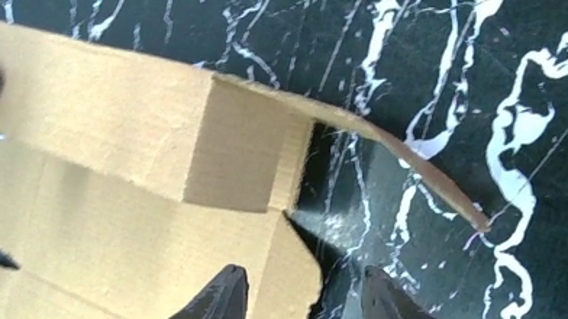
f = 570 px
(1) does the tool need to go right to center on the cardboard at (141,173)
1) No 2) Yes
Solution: 1
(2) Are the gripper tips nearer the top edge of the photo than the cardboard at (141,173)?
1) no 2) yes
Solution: 1
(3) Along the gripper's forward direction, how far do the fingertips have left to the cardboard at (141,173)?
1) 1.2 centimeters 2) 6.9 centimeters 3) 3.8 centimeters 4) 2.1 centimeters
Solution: 2
